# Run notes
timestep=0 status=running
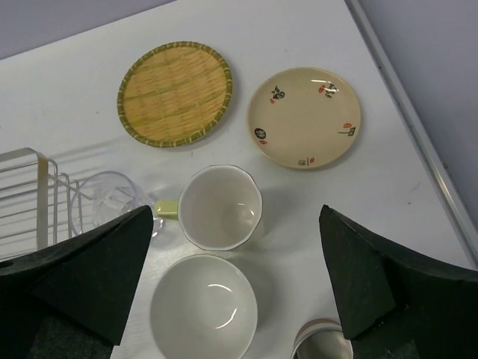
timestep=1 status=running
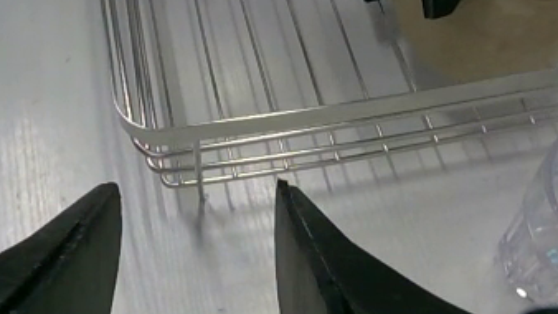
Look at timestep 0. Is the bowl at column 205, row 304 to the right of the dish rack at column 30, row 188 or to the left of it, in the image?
right

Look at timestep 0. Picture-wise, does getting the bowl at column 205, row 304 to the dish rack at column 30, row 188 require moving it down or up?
up

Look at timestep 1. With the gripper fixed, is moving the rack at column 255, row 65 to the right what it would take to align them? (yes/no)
no

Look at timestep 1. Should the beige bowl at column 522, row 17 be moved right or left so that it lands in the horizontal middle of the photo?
left

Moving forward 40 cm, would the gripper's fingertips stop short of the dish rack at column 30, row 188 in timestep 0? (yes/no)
no

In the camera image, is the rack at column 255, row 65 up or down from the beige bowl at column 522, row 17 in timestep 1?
down

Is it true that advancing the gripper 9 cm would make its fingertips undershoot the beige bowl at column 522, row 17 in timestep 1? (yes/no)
yes

